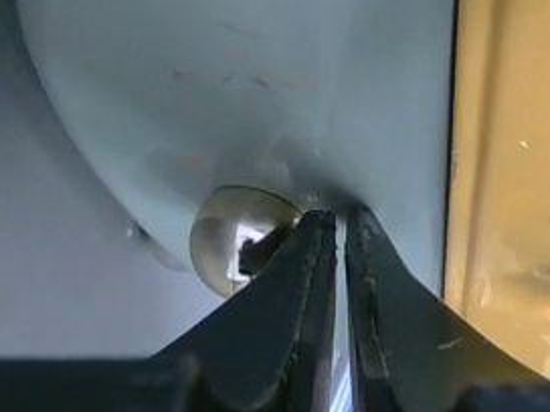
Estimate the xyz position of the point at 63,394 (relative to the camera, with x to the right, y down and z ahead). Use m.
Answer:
(-0.009, 0.008, 0.035)

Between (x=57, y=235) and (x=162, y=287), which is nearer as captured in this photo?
(x=57, y=235)

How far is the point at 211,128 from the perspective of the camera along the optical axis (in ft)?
0.449

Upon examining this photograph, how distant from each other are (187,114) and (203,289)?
17.8cm

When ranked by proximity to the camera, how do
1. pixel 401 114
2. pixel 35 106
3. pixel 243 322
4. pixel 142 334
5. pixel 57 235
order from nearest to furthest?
pixel 243 322
pixel 401 114
pixel 35 106
pixel 57 235
pixel 142 334

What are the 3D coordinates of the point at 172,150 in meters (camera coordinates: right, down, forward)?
(-0.019, -0.010, 0.147)

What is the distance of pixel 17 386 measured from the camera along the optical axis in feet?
0.116

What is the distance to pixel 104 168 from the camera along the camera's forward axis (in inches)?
6.44

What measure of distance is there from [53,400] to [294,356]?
5.3cm

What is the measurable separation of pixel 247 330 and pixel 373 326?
1.4 centimetres

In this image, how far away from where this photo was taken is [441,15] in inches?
3.84

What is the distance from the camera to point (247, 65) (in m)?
0.120

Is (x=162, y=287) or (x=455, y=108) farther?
(x=162, y=287)

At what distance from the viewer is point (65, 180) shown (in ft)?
0.657

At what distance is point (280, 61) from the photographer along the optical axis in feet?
0.381

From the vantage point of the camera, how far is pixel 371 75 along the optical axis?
0.367 ft

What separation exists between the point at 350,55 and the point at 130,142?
2.22 inches

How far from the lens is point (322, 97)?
4.70 inches

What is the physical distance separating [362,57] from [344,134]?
1.8 cm

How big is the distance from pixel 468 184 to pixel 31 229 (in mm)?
111

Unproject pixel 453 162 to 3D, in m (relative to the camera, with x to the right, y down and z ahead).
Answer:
(0.027, -0.007, 0.119)

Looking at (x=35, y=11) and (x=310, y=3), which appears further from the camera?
(x=35, y=11)

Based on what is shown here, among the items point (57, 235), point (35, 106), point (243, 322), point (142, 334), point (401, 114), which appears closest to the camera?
point (243, 322)
